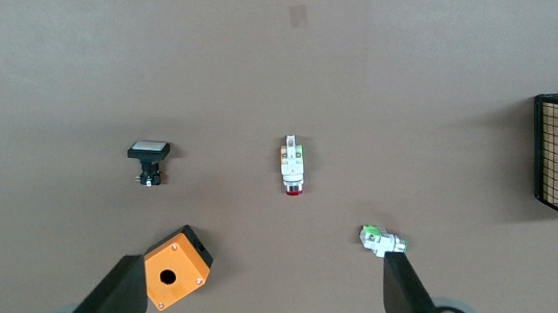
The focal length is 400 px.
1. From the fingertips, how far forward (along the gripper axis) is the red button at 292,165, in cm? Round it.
39 cm
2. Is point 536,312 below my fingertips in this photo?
yep
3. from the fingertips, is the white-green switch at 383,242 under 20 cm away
nope
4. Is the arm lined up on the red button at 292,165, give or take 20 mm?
nope
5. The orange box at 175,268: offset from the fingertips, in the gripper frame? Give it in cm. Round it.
15 cm left, 18 cm down, 36 cm forward
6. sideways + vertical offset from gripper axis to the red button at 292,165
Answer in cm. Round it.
1 cm right, 5 cm down
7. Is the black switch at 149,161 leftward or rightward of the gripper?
left
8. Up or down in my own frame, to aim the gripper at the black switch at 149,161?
down
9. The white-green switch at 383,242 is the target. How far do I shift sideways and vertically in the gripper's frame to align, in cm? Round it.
14 cm right, 16 cm down
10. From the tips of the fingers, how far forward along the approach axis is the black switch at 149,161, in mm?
390 mm
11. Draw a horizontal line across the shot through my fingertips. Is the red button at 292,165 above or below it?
above
